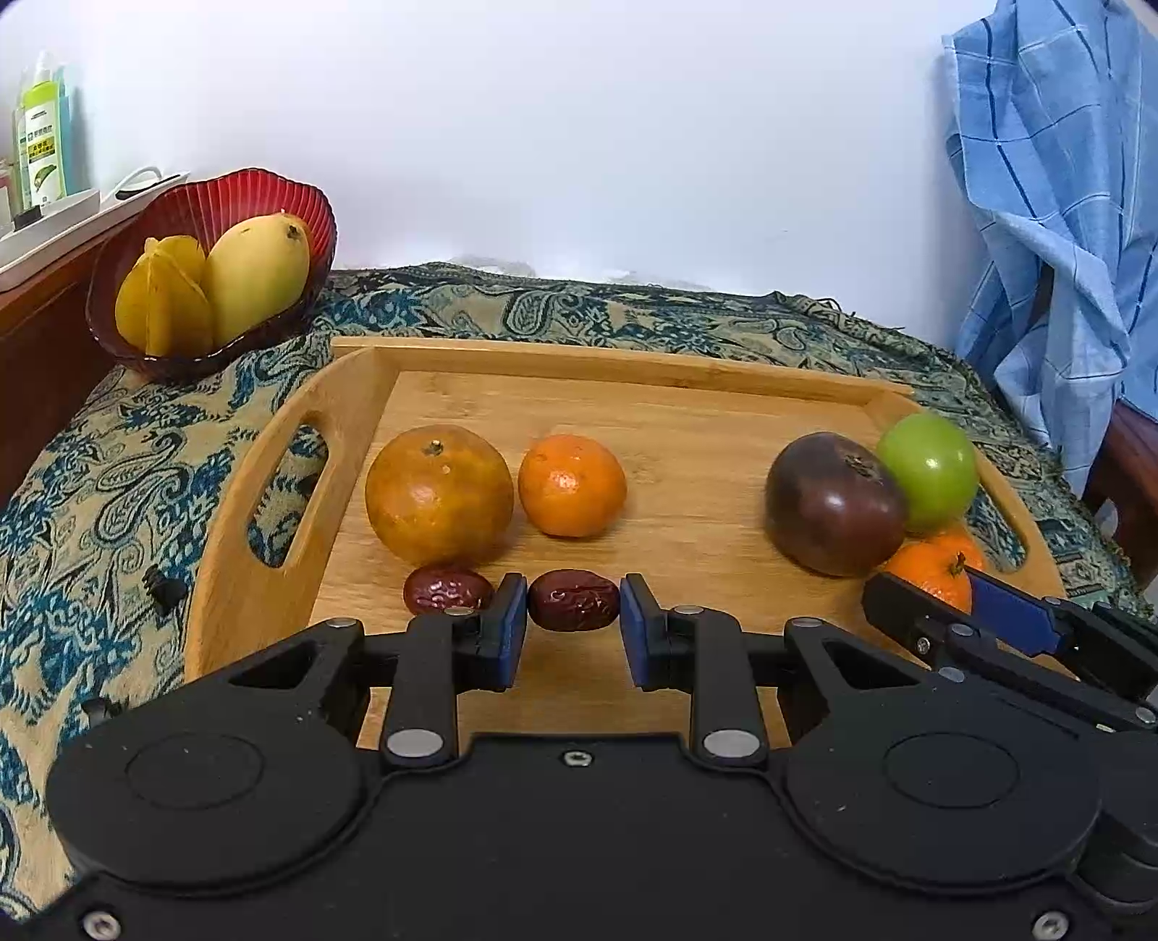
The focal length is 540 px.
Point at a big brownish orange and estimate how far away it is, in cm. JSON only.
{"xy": [438, 494], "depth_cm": 17.1}
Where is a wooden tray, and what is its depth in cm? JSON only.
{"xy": [616, 370], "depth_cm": 30.6}
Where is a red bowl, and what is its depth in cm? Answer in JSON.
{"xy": [218, 211], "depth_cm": 37.3}
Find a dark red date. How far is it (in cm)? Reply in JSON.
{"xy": [574, 599], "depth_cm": 14.0}
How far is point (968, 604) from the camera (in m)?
0.146
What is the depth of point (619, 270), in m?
0.573
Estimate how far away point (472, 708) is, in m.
0.156
